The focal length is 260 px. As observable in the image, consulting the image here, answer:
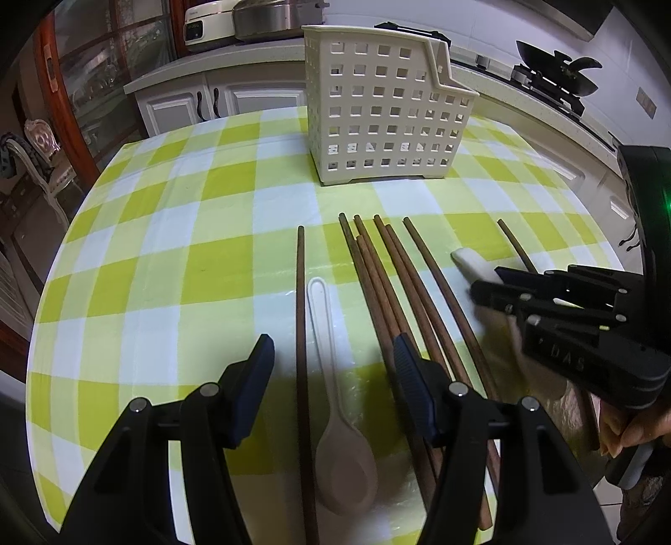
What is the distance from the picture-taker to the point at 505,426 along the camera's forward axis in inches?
2.36

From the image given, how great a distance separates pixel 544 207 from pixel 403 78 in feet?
0.836

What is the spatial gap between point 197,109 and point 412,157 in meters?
0.731

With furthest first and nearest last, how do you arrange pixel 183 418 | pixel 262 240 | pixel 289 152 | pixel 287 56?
pixel 287 56 → pixel 289 152 → pixel 262 240 → pixel 183 418

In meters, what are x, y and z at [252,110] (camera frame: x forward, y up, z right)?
(0.583, 0.458, -0.228)

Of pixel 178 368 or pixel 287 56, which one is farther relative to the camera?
pixel 287 56

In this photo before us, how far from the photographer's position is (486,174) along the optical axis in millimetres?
275

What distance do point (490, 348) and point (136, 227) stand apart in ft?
1.099

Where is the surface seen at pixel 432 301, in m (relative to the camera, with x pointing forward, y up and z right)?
(0.174, -0.018, 0.069)

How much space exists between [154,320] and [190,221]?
9.9 centimetres

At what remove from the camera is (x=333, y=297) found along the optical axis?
0.173 metres

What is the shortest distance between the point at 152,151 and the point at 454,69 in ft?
1.866

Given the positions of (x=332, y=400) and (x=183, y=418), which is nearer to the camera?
(x=183, y=418)

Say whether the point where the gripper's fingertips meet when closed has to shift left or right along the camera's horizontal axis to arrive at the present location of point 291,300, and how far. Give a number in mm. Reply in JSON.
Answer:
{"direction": "left", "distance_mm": 29}

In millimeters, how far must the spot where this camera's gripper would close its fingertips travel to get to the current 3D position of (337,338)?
27

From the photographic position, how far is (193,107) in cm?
58.8

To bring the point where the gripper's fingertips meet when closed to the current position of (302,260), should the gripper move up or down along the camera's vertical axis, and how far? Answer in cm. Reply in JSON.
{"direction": "up", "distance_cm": 4.6}

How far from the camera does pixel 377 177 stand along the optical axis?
0.248 metres

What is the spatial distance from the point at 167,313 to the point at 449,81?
0.330 meters

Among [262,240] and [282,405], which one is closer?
[282,405]

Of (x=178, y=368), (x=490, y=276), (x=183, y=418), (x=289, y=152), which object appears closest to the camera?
(x=183, y=418)

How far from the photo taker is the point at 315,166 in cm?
25.6

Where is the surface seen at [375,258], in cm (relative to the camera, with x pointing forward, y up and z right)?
(18.8, 1.3, 3.0)

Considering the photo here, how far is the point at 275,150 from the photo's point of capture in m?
0.275

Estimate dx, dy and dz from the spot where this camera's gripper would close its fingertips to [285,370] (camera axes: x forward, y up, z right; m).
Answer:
(0.015, -0.021, -0.029)

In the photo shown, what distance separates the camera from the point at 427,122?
19.1 centimetres

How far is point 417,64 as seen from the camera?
5.53 inches
